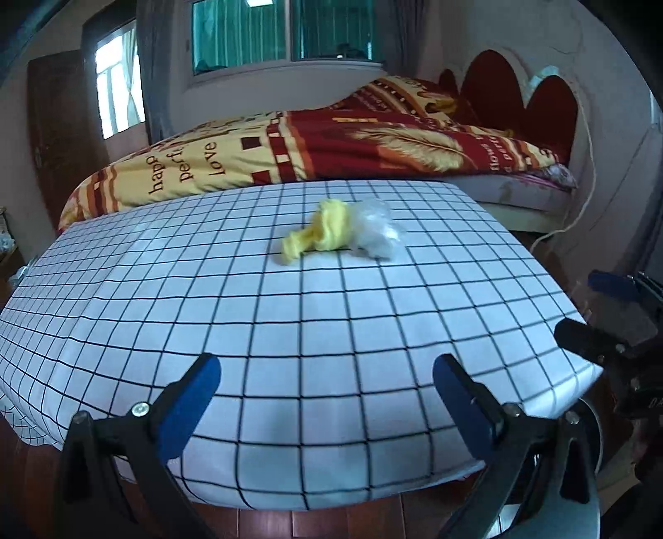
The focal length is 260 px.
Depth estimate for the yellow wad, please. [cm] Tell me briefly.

Somewhere near 28.9 cm.

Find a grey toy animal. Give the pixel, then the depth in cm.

I can't tell, because I don't see any grey toy animal.

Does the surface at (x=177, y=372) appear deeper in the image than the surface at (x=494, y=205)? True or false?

false

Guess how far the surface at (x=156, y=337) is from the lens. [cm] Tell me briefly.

I'd estimate 21.7 cm.

